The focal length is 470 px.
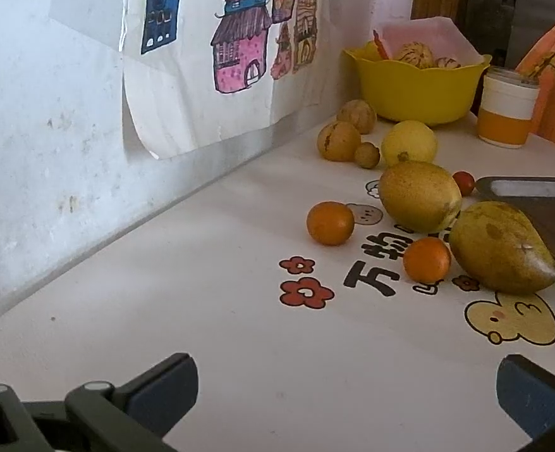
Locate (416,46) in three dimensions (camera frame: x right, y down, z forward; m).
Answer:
(0.176, -0.237, 0.563)

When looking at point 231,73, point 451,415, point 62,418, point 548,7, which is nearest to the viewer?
point 62,418

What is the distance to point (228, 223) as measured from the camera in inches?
13.22

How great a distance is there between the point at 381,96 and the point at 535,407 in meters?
0.57

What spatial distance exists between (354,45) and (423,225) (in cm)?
46.3

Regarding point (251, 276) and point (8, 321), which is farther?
point (251, 276)

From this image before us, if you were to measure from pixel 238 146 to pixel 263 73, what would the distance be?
73 mm

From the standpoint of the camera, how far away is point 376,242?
32.4 centimetres

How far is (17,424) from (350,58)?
0.69 metres

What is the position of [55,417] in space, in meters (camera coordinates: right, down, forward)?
(-0.047, 0.038, 0.084)

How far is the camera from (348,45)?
0.67 metres

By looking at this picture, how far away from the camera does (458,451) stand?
0.16 m

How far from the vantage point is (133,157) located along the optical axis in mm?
308

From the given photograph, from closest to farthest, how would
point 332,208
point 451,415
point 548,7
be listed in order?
point 451,415 → point 332,208 → point 548,7

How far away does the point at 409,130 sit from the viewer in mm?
437

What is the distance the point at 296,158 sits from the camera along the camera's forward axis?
1.567 feet

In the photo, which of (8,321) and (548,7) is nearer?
(8,321)

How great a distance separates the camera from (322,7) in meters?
0.53

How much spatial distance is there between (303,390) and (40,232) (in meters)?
0.17

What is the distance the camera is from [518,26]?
32.57 inches

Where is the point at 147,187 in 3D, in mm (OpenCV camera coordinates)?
(-95, -28, 331)

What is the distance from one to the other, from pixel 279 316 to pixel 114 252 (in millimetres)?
117

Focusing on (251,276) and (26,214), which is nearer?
(26,214)
